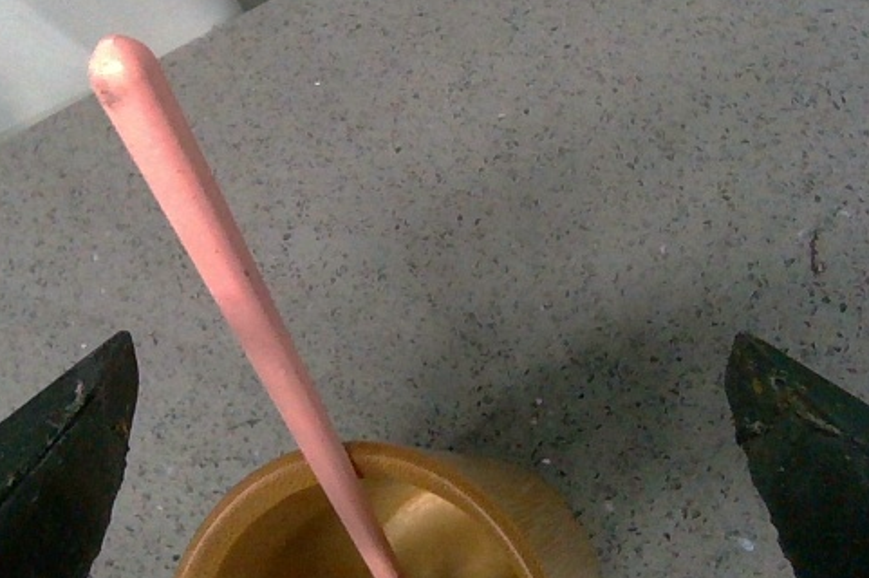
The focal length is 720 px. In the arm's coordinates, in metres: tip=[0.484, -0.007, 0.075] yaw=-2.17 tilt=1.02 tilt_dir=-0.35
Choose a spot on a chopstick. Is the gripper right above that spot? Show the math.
Chopstick: at (232, 273)
Spot straight below the gripper: (560, 462)
Gap right in the picture ≈ -0.023 m
Gap up in the picture ≈ 0.010 m
Picture right, in the arm's axes = (cos(yaw), sin(yaw)) = (cos(-2.17), sin(-2.17)) = (-0.564, -0.826)
Picture up, in the arm's axes = (-sin(yaw), cos(yaw)) = (0.826, -0.564)
Move = gap right × picture right + gap up × picture up = -0.023 × (-0.564, -0.826) + 0.010 × (0.826, -0.564) = (0.021, 0.013) m
Goal = tip + move = (0.484, -0.007) + (0.021, 0.013) = (0.505, 0.006) m
Distance to move = √(0.021² + 0.013²) = 0.025 m
Lined up (within 0.02 m)? 0.025 ≥ 0.02, so no
